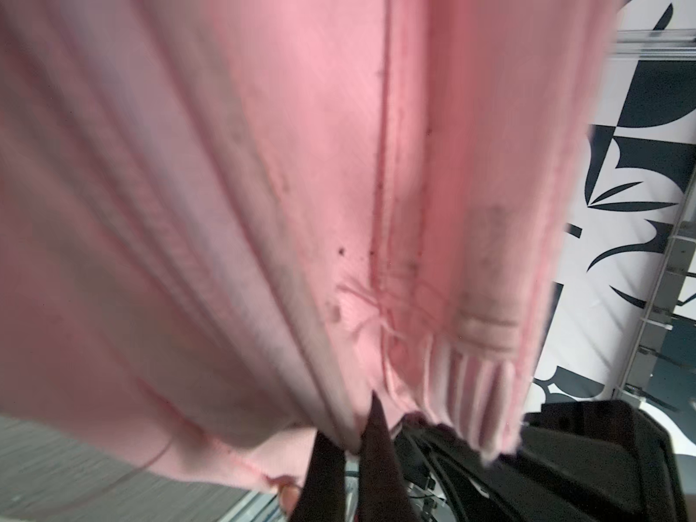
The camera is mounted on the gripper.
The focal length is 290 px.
> At what distance from the camera does pixel (368, 454) appear? Answer in a sentence.
From the viewpoint of this photo, pixel (368, 454) is 7.0 cm away.
> Under 40 cm from the camera, pixel (686, 119)?
Nope
> Looking at this photo, what's the depth of pixel (585, 386)? Answer in a sentence.
From the look of it, pixel (585, 386) is 63.5 cm from the camera.
> What's the range from the camera to pixel (657, 360)? Tell me briefly.
The photo places pixel (657, 360) at a depth of 57.0 cm.
> Distance from camera: which is greater, pixel (657, 56) or pixel (332, 426)? Answer in a sentence.
Seen from the camera, of pixel (657, 56) and pixel (332, 426) the further one is pixel (657, 56).
> How much distance separates the camera from pixel (650, 140)? Answer in a sentence.
Relative to the camera, pixel (650, 140) sits at a depth of 58.3 cm.
> Based on this photo, what's the distance between pixel (650, 140) and pixel (585, 386)? Tell me briefly.
The distance of pixel (650, 140) from pixel (585, 386) is about 49.2 cm.
